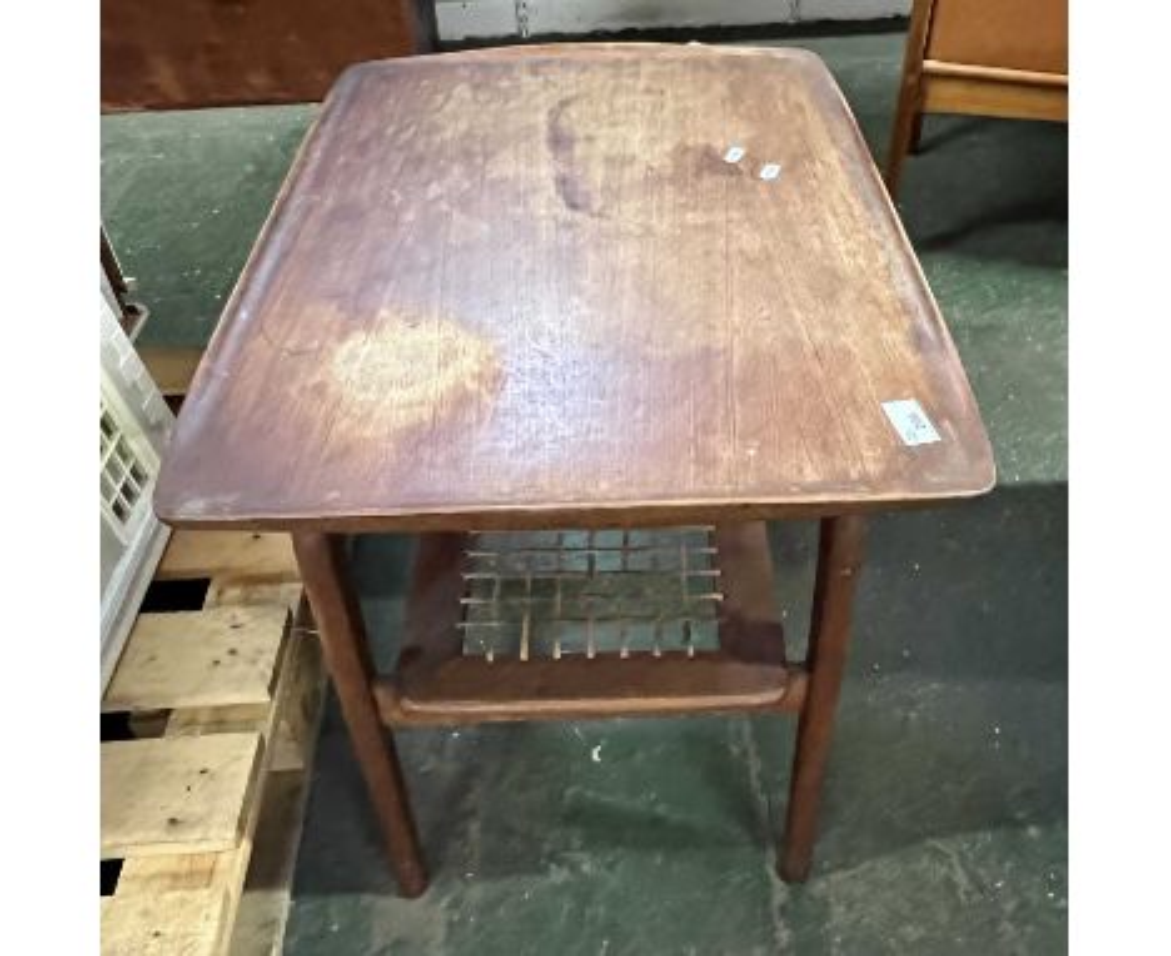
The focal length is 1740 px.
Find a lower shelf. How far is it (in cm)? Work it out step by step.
Position in the image: (591, 629)
Endpoints: (406, 639), (776, 619)
Span in the image = sqrt((776 - 406)^2 + (639 - 619)^2) = 371 px
Actual span ≈ 29.9 cm
Depth = focal length * actual span / span in the image = 1740 * 29.9 / 371 = 140.2 cm
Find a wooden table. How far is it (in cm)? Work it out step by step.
Position in the image: (576, 391)
Endpoints: (163, 519), (914, 264)
Span in the image = sqrt((914 - 163)^2 + (519 - 264)^2) = 793 px
Actual span ≈ 58.4 cm
Depth = focal length * actual span / span in the image = 1740 * 58.4 / 793 = 128.1 cm
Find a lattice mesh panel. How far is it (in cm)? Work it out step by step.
Position in the image: (589, 594)
Endpoints: (464, 599), (719, 589)
Span in the image = sqrt((719 - 464)^2 + (599 - 589)^2) = 255 px
Actual span ≈ 21.6 cm
Depth = focal length * actual span / span in the image = 1740 * 21.6 / 255 = 147.4 cm
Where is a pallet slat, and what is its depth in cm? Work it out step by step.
Position in the image: (198, 659)
Endpoints: (111, 681), (283, 636)
Span in the image = sqrt((283 - 111)^2 + (681 - 636)^2) = 178 px
Actual span ≈ 15.0 cm
Depth = focal length * actual span / span in the image = 1740 * 15.0 / 178 = 146.6 cm
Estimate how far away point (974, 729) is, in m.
1.59
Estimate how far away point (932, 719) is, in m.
1.60
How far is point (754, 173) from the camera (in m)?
1.38
